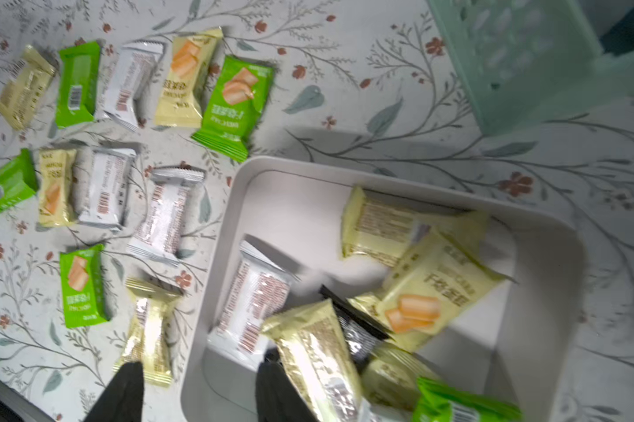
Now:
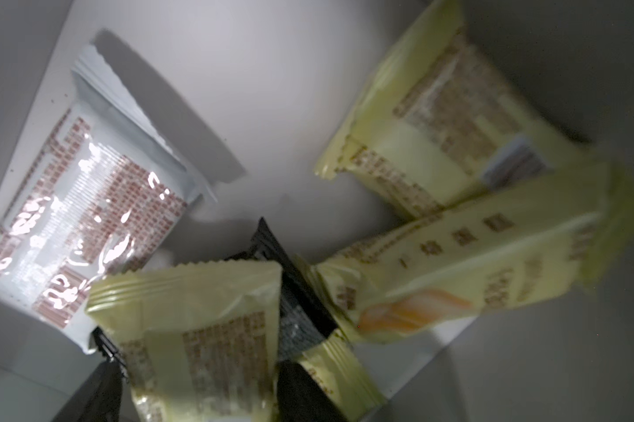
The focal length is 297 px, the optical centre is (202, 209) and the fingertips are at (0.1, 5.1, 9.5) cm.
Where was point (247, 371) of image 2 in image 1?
[331, 347]
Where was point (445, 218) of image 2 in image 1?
[400, 263]
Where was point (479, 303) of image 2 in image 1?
[443, 298]
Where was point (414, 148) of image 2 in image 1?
[371, 239]
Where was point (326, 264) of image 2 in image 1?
[358, 297]
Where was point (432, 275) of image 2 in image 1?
[400, 287]
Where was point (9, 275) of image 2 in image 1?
[228, 331]
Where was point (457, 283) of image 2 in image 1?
[416, 288]
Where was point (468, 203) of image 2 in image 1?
[406, 253]
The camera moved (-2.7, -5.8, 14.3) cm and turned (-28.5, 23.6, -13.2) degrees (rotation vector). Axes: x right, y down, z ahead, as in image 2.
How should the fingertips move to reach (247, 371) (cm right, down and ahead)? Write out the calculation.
In image 1: (331, 347)
Lens distortion: small
Corrected for the turn = (331, 347) rotated by (28.5, -23.6, 13.2) degrees = (181, 194)
Shift in y = 194 - 371 = -177 px
Pixels from centre = 194 - 209 = -15 px
Depth = (focal length * move down - pixels from centre * move ahead) / shift = (297 * (-5.8) - (-15) * 14.3) / (-177) = (-1722.6 - (-214.5)) / (-177) = -1508.1 / (-177) = 8.5 cm
Right of the camera ~ 1.3 cm
Down from the camera ~ 4.4 cm
From the fingertips = (right, down, depth) - fingertips = (1.3, 4.4, 8.5) - (0.1, 5.1, 9.5) = (1.2, -0.7, -1.0) cm
Is that point where the fingertips would close? maybe
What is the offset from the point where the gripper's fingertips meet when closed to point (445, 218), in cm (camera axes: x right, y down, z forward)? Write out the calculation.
In image 1: (400, 263)
Lens distortion: small
Corrected for the turn = (400, 263) rotated by (28.5, -23.6, 13.2) degrees = (256, 139)
Shift in x = 256 - 445 = -189 px
Pixels from centre = 256 - 202 = 54 px
Depth = (focal length * move right - pixels from centre * move ahead) / shift = (297 * (-2.7) - 54 * 14.3) / (-189) = (-801.9 - 772.2) / (-189) = -1574.1 / (-189) = 8.3 cm
Right of the camera = (x - centre x) * depth / focal length = (445 - 202) * 8.3 / 297 = 6.8 cm
Down from the camera = (y - centre y) * depth / focal length = (218 - 209) * 8.3 / 297 = 0.3 cm
From the fingertips = (right, down, depth) - fingertips = (6.8, 0.3, 8.3) - (0.1, 5.1, 9.5) = (6.7, -4.8, -1.2) cm
Is that point where the fingertips would close? no
